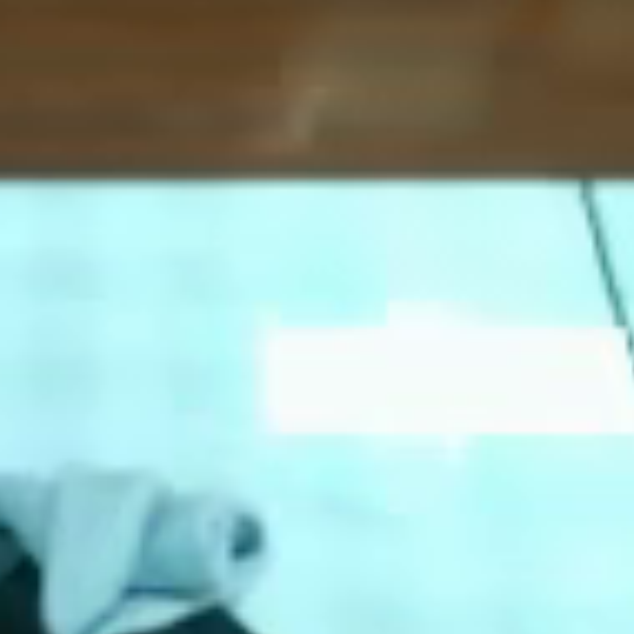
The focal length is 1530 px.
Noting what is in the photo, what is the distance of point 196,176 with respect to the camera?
3.136ft

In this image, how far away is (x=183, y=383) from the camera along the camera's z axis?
0.848m

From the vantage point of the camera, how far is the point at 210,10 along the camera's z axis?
1056 mm

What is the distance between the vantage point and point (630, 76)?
3.458 feet

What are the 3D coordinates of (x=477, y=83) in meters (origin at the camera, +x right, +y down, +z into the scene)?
(0.104, -0.155, 1.035)

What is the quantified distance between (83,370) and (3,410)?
0.169 ft

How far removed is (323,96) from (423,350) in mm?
215

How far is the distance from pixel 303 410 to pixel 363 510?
0.067 m

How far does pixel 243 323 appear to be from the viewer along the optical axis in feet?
2.888

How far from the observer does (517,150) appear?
0.999 m

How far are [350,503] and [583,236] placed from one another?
0.241m

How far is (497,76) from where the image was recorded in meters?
1.040

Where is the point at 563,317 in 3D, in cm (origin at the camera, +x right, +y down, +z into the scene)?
(13.9, 0.0, 90.9)

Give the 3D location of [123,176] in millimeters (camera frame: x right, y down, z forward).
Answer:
(-120, -88, 949)

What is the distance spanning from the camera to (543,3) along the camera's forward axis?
1.096 metres

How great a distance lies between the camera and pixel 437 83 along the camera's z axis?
103.1 centimetres

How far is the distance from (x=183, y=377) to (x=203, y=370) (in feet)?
0.040

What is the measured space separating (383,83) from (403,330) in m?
0.211
